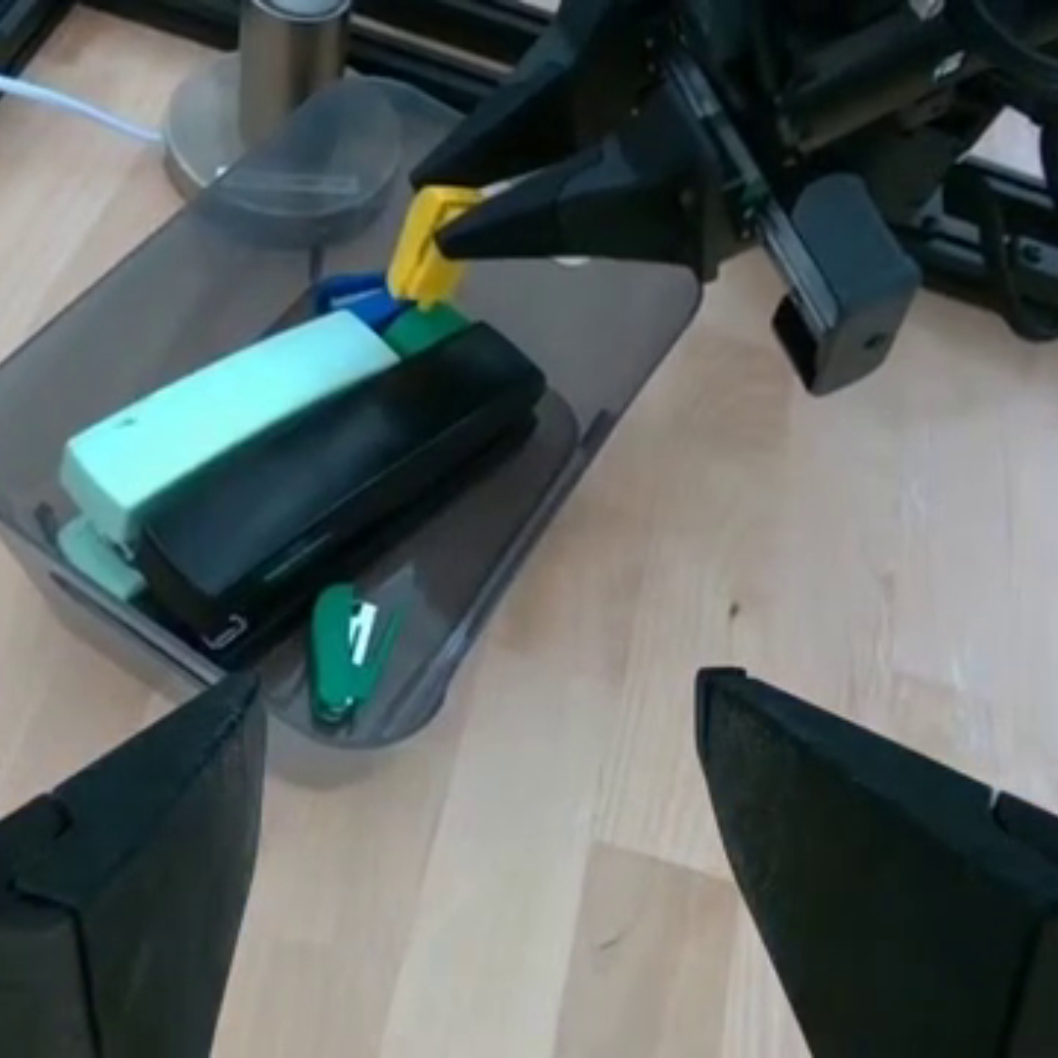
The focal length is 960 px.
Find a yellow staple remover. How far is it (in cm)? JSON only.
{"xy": [421, 242], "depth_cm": 28.7}
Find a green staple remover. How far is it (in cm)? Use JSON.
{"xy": [342, 653], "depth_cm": 28.2}
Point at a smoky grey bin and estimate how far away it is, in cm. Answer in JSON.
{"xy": [77, 383], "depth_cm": 25.5}
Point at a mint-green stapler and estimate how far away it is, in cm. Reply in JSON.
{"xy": [224, 442], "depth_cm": 26.4}
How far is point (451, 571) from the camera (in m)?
0.317
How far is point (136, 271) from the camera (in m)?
0.260
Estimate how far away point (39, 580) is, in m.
0.261
